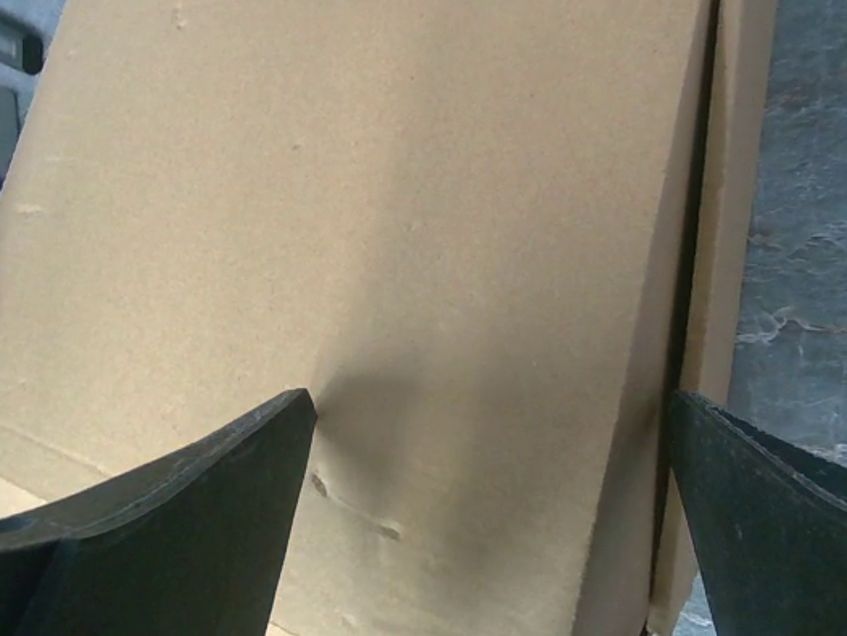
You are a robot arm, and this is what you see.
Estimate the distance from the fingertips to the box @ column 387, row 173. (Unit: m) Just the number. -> 0.062
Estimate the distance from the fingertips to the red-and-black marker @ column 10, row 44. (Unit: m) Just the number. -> 0.404
